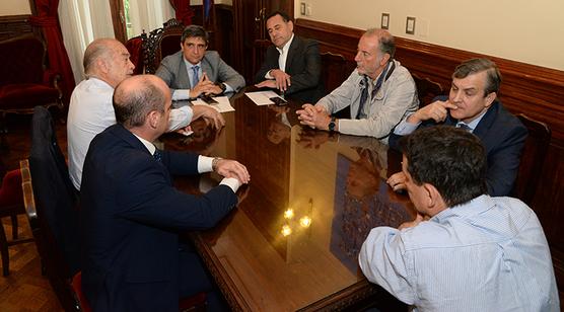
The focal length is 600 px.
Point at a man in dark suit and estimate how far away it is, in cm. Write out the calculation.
Pixel: (475, 120)
Edges: (449, 94), (516, 174)
Span in pixels = sqrt((516 - 449)^2 + (174 - 94)^2) = 104 px
Actual span ≈ 51.2 cm
Distance = focal length * actual span / span in pixels = 600 * 51.2 / 104 = 295.4 cm
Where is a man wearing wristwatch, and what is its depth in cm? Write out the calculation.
Pixel: (367, 92)
Edges: (332, 130), (398, 62)
Span in pixels = sqrt((398 - 332)^2 + (130 - 62)^2) = 95 px
Actual span ≈ 57.1 cm
Distance = focal length * actual span / span in pixels = 600 * 57.1 / 95 = 360.6 cm
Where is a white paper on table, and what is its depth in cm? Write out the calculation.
Pixel: (219, 105)
Edges: (192, 101), (234, 108)
Span in pixels = sqrt((234 - 192)^2 + (108 - 101)^2) = 43 px
Actual span ≈ 28.8 cm
Distance = focal length * actual span / span in pixels = 600 * 28.8 / 43 = 401.9 cm
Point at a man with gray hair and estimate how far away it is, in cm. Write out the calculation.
Pixel: (99, 101)
Edges: (67, 118), (213, 109)
Span in pixels = sqrt((213 - 67)^2 + (118 - 109)^2) = 146 px
Actual span ≈ 79.3 cm
Distance = focal length * actual span / span in pixels = 600 * 79.3 / 146 = 325.9 cm
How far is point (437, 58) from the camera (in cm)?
422.9
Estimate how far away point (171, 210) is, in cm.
240.5
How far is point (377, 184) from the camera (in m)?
2.824
